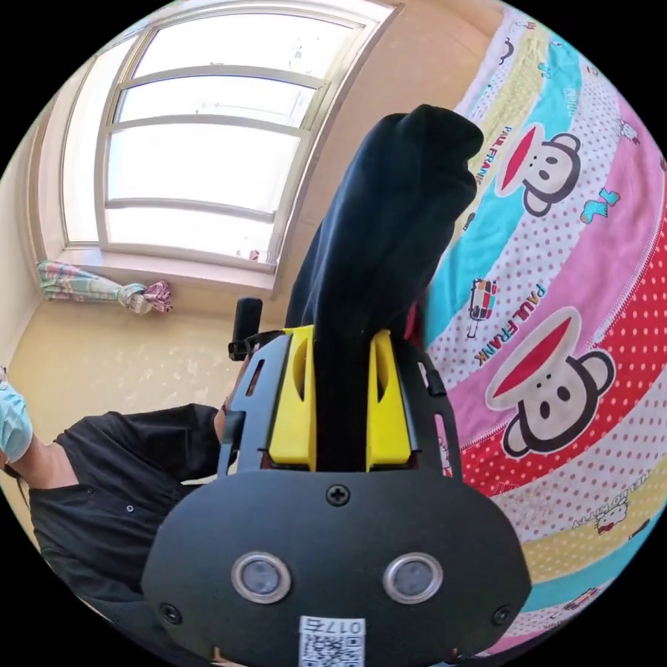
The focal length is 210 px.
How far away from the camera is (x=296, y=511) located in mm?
40

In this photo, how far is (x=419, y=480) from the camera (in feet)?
0.150

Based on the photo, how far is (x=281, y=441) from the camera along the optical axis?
63 millimetres

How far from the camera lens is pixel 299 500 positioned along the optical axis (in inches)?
1.68

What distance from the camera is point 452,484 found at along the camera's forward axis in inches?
1.71

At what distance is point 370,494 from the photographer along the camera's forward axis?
1.72 inches

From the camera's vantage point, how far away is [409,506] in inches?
1.58
